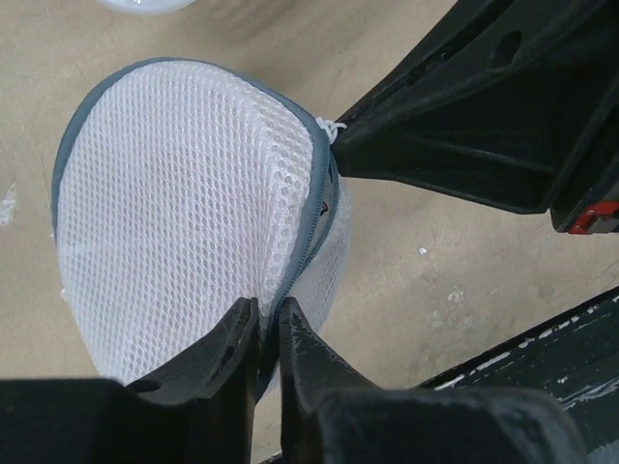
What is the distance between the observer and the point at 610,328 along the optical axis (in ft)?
1.119

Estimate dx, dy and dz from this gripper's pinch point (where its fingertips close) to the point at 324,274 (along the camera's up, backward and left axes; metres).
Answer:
(0.010, -0.009, -0.020)

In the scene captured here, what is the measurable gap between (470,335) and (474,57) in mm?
266

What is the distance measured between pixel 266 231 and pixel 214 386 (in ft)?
0.237

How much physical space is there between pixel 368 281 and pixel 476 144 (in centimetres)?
18.9

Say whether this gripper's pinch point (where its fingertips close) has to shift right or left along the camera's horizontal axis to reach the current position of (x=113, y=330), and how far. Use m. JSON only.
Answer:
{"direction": "left", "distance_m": 0.072}

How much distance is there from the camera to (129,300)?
17.4 centimetres

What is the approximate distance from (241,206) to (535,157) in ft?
0.311

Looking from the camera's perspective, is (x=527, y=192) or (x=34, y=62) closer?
(x=527, y=192)

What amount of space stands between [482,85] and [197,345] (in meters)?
0.095

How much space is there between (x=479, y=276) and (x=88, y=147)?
0.915 feet

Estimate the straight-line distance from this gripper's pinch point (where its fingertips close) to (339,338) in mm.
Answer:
179

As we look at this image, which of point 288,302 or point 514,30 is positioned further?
point 288,302

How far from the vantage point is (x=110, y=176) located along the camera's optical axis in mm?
174

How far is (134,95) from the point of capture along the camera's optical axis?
166mm

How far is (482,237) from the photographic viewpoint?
32.0 cm

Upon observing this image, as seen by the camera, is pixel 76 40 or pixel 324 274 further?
pixel 76 40

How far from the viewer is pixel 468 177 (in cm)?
14.7

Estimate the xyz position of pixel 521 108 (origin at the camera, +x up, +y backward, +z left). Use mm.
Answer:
(36, -124, -62)

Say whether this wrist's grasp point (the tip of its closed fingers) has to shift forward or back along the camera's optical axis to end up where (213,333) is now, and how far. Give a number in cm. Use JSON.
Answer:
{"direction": "back", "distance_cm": 4.5}

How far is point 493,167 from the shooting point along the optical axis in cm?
14.2

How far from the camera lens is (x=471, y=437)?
3.1 cm

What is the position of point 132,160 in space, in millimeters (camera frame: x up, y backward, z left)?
(29, -168, 73)

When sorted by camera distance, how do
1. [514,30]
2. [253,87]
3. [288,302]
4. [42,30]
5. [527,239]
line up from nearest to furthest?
[514,30] < [288,302] < [253,87] < [42,30] < [527,239]

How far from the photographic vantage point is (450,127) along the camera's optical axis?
0.134 metres

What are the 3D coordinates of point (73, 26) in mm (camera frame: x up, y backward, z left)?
(134, -263, 153)

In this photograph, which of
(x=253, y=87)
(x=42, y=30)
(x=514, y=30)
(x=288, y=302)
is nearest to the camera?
(x=514, y=30)
